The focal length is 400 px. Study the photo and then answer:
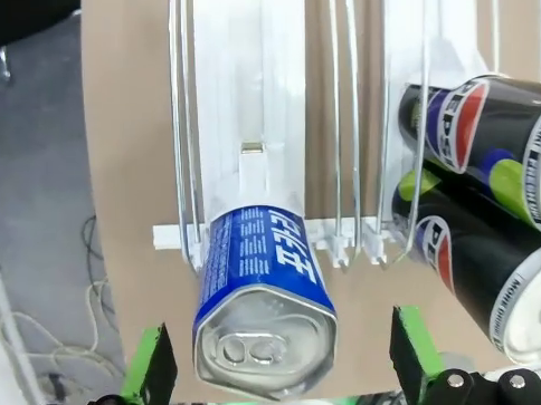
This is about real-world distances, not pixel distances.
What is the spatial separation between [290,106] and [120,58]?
0.363ft

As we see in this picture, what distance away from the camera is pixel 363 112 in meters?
0.247

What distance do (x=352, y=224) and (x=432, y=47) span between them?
0.427 feet

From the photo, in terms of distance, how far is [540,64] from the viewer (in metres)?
0.244

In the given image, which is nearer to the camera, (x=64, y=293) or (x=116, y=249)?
(x=116, y=249)

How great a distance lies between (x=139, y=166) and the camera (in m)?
0.252

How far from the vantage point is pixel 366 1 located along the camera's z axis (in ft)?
0.740

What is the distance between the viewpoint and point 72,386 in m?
1.455

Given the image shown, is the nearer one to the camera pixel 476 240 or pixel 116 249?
pixel 476 240

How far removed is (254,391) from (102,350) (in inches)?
59.19

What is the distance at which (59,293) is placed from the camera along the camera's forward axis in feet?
4.310

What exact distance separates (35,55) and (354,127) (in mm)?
1213

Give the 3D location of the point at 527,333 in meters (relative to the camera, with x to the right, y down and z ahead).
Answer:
(0.104, 0.052, 0.134)

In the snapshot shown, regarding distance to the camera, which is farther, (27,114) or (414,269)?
(27,114)

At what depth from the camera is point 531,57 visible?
242 mm

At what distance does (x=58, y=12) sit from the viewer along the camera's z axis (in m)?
0.641

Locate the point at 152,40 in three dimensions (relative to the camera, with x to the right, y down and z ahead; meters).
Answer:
(-0.072, -0.100, 0.228)
